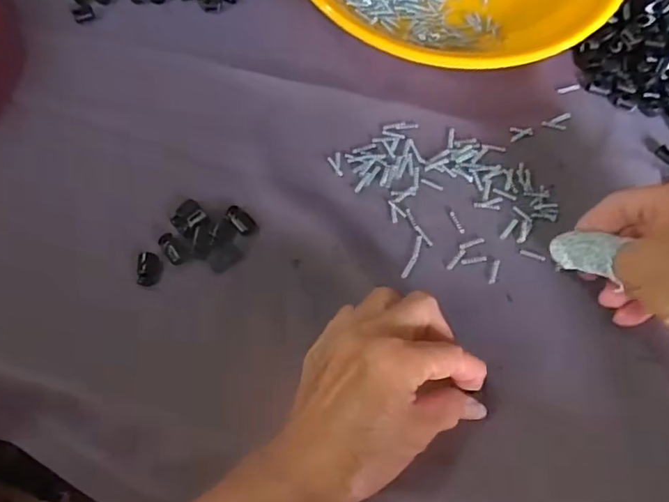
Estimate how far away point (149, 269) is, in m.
0.34
